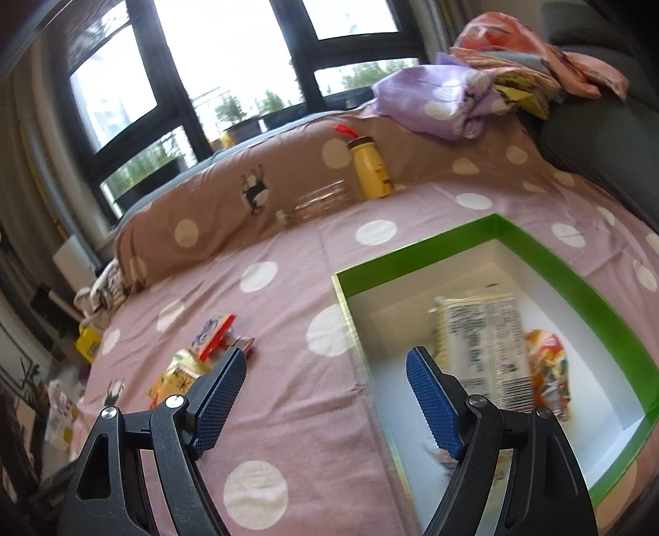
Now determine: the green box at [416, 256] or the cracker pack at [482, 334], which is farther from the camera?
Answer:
The green box, by depth.
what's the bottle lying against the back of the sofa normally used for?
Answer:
it's normally used for holding and squeezing out a sauce or some other liquid.
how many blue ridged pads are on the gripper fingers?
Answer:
two blue pads
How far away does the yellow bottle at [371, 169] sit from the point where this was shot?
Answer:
It's 48.3 centimetres away.
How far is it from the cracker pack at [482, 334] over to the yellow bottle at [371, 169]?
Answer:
I get 43.8 centimetres.
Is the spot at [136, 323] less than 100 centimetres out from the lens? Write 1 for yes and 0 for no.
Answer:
1
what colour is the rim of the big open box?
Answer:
the rim of the box is green.
